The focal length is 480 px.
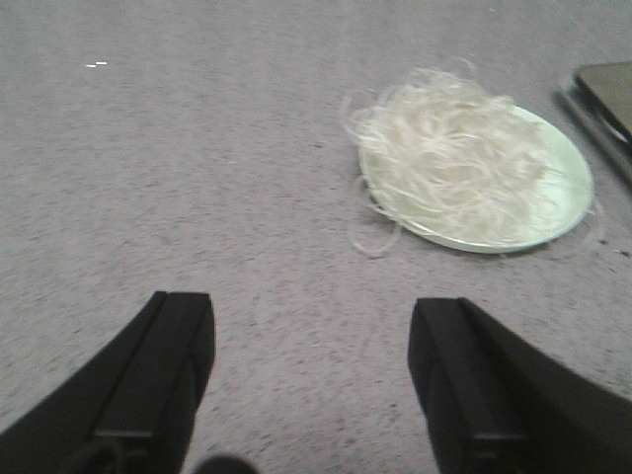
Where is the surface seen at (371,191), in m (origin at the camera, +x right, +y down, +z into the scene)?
(0.044, -0.019, 0.384)

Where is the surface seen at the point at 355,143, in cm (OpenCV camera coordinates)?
(3.6, -6.5, 44.0)

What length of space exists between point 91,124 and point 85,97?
1.88 inches

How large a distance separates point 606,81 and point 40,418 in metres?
0.50

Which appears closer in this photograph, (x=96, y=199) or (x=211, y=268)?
(x=211, y=268)

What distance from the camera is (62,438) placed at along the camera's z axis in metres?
0.07

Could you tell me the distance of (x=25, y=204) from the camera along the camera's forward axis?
1.251 ft

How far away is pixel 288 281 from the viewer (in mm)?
339

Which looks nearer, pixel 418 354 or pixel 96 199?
pixel 418 354

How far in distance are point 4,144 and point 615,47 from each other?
64.9cm

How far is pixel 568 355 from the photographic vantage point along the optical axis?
0.31 meters

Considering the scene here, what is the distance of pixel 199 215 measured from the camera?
37.8 cm

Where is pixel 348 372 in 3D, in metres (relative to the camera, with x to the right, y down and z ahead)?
(0.019, 0.096, 0.296)

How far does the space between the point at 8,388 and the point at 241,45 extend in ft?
1.33

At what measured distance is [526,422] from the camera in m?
0.08

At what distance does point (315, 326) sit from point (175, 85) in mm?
308

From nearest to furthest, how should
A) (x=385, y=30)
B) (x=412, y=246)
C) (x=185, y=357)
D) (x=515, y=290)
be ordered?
(x=185, y=357), (x=515, y=290), (x=412, y=246), (x=385, y=30)

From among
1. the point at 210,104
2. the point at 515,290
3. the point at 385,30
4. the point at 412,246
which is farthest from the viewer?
the point at 385,30

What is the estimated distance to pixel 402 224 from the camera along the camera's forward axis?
361 millimetres

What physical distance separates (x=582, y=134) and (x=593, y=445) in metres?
0.45

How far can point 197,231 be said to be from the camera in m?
0.37

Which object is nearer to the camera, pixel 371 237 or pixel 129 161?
pixel 371 237

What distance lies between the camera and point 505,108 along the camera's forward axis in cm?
36.3
